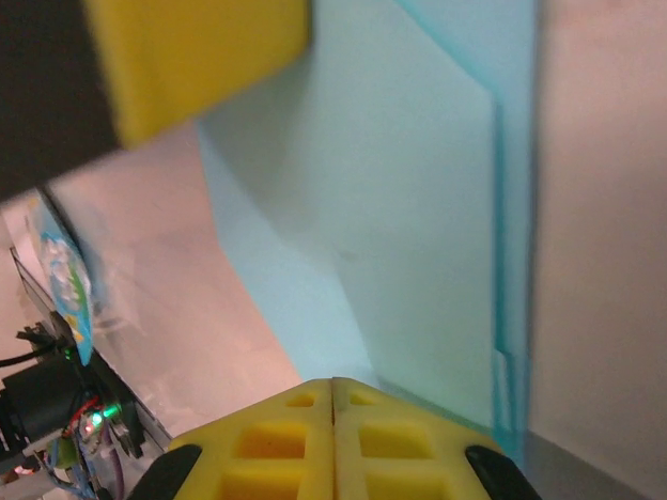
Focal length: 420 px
Q: how far between the folded layers at pixel (416,207) and the spot at pixel (160,424)
[metres]
A: 0.271 meters
Q: What is the Euclidean distance between the spot at pixel (198,358) and the spot at pixel (260,312)? [metres]
A: 0.072 meters
Q: Of the spot at pixel (400,237) and the spot at pixel (198,358), which one is farther from the camera?
A: the spot at pixel (198,358)
Q: Estimate how far from the lens the folded layers at pixel (416,207) is. [metres]
A: 0.077 meters
Q: Which of the two, the spot at pixel (260,312) or the spot at pixel (327,209), is further from the camera?
A: the spot at pixel (260,312)
